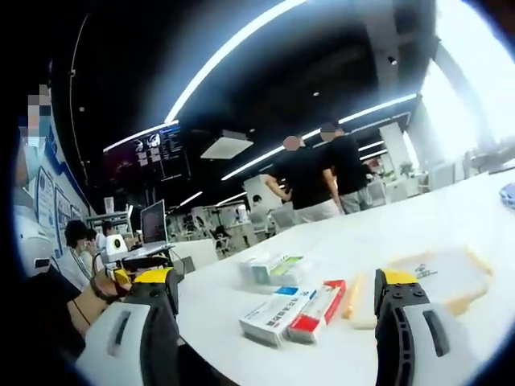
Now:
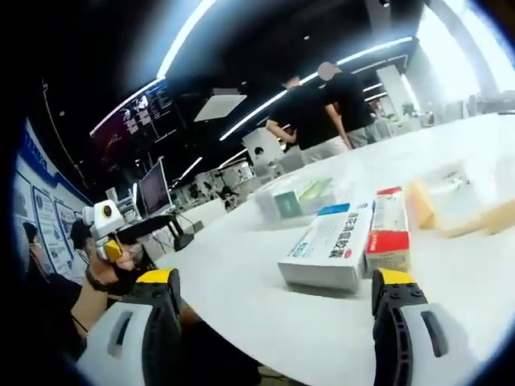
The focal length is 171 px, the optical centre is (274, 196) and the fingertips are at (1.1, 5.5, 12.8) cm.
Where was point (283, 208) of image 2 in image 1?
[257, 276]
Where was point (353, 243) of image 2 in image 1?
[283, 319]
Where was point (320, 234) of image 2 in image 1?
[270, 308]
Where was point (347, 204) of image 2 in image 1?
[296, 289]
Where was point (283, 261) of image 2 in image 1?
[242, 319]
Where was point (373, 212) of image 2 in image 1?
[310, 300]
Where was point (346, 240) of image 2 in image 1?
[280, 317]
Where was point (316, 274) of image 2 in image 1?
[259, 332]
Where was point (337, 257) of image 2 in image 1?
[269, 326]
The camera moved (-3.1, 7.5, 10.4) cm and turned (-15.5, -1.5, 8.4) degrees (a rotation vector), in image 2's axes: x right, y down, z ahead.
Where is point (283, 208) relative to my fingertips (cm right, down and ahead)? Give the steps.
Match in image 1: (257, 276)
Lens distortion: too large to triangulate
Depth by eye ≈ 36.0 cm
Right of the camera = (x − centre x) × depth ÷ focal length = (283 − 274) × 36.0 ÷ 171 = 1.9 cm
Down from the camera = (y − centre y) × depth ÷ focal length = (208 − 196) × 36.0 ÷ 171 = 2.5 cm
Offset = (right, down, depth) − fingertips = (1.9, 2.5, 36.0) − (1.1, 5.5, 12.8) = (0.8, -3.0, 23.2) cm
Between the fingers? no
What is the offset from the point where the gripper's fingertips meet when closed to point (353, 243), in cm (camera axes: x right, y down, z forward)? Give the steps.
Match in image 1: (283, 319)
Lens distortion: noticeable, but triangulation still works here
Corrected for the turn = (283, 319) rotated by (15.5, 1.5, -8.4) degrees = (298, 257)
Parallax in x = 298 − 353 = -55 px
Pixels from centre = 298 − 274 = 24 px
Depth = (focal length × move right − pixels from centre × move ahead) ÷ parallax = (171 × (-3.1) − 24 × 10.4) ÷ (-55) = (-530.1 − 249.6) ÷ (-55) = -779.7 ÷ (-55) = 14.2 cm
Right of the camera ≈ 7.3 cm
Down from the camera ≈ 4.4 cm
Offset = (right, down, depth) − fingertips = (7.3, 4.4, 14.2) − (1.1, 5.5, 12.8) = (6.2, -1.1, 1.4) cm
Between the fingers? no
